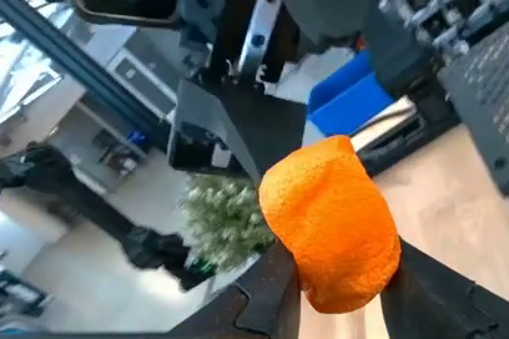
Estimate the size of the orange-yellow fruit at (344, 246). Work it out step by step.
Physical size ≈ 3.7 cm
Edge pixels: (295, 152), (371, 298)
Apparent size = √((371 − 295)² + (298 − 152)²) = 165 px
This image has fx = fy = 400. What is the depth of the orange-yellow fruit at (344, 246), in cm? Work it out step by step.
Distance from the camera = focal length × physical size ÷ apparent size = 400 × 3.7 ÷ 165 = 9.0 cm
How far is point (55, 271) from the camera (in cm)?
502.6
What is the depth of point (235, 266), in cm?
55.9
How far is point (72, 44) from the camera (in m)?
0.576
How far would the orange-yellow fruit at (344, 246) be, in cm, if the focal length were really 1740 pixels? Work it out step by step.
Distance from the camera = focal length × physical size ÷ apparent size = 1740 × 3.7 ÷ 165 = 39.0 cm
